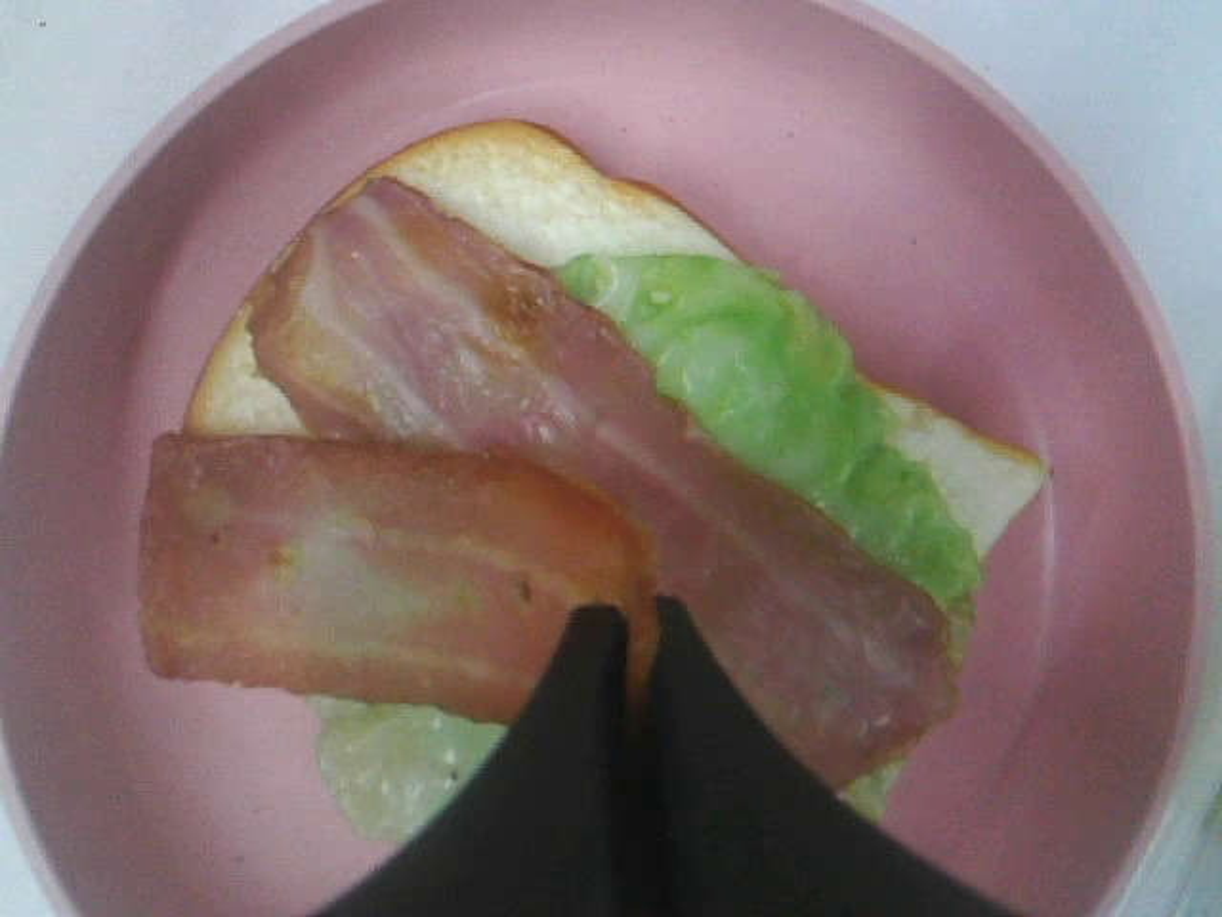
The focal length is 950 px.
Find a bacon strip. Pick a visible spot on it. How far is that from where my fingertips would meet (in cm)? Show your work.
Where the fingertips would meet: pixel (612, 672), depth: about 12.0 cm
Bacon strip: pixel (401, 325), depth: about 15.7 cm
Ahead = object depth - fingertip depth = 15.7 - 12.0 = 3.7 cm
Right of the fingertips: about -3.4 cm
Down from the fingertips: about -4.7 cm
Total distance = sqrt(ahead^2 + right^2 + down^2) = sqrt(3.7^2 + (-3.4)^2 + (-4.7)^2) = 6.9 cm
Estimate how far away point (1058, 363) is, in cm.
18.2
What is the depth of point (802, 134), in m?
0.18
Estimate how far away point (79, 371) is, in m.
0.16
